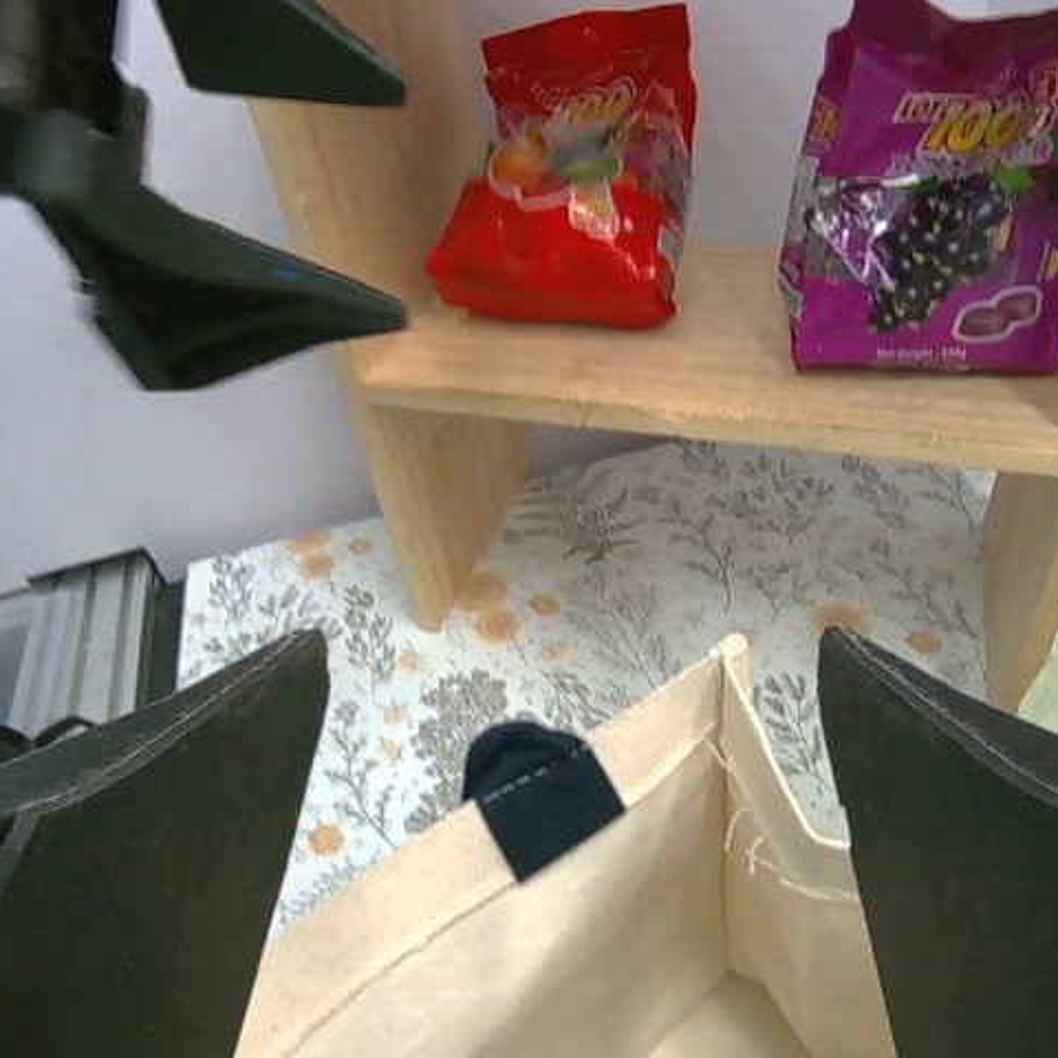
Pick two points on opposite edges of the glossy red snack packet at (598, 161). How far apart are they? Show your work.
True size ~ 11.6 cm
Opposite edges: (490, 151), (689, 171)
Size in the image = sqrt((689 - 490)**2 + (171 - 151)**2) = 200 px
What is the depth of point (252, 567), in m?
0.708
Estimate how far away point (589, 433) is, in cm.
75.5
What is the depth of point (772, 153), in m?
0.661
